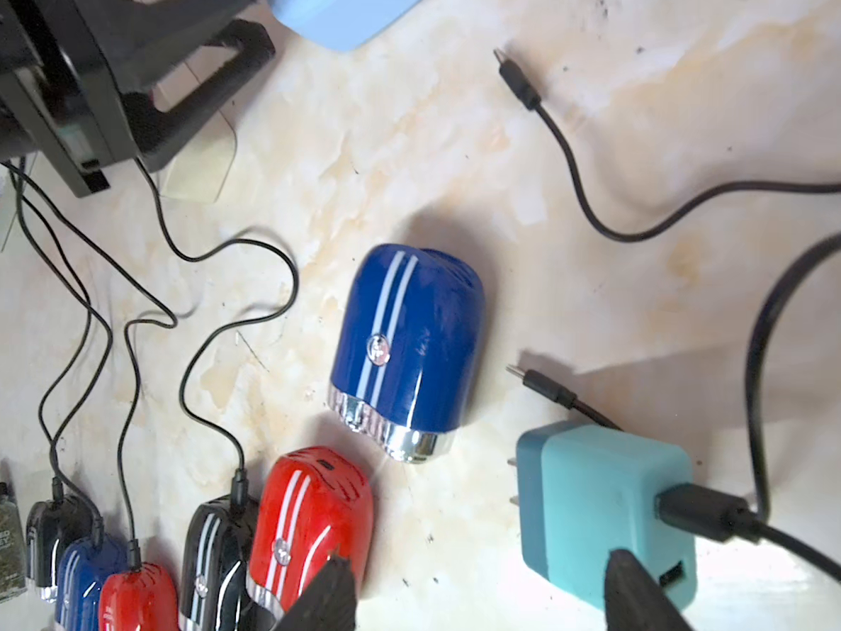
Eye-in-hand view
Query: If the red shaver at (309, 521) were turned to face the teal charger, would it be facing to the left or right in the photo?
[1] right [2] left
Result: [1]
Query: Scanning the photo from left to right, which object comes up first: the teal charger or the black shaver at (217, 566)?
[1] the teal charger [2] the black shaver
Result: [2]
Query: With fake shallow focus locked on the nearest part of the scene, which of the black shaver at (217, 566) or the teal charger would look softer?
[1] the black shaver [2] the teal charger
Result: [1]
Query: If a function returns true when its first argument is farther from the camera, does `check(the red shaver at (309, 521), the teal charger)` return true?
[1] no [2] yes
Result: [2]
Query: Which is safer from a crop that removes the bottom part of the photo, the teal charger or the blue shaver at (416, 344)?
[1] the blue shaver [2] the teal charger
Result: [1]
Query: If objects were handed over in order from the top of the image to the bottom, which of the blue shaver at (416, 344) or the red shaver at (309, 521) would be handed over first?
[1] the blue shaver [2] the red shaver
Result: [1]
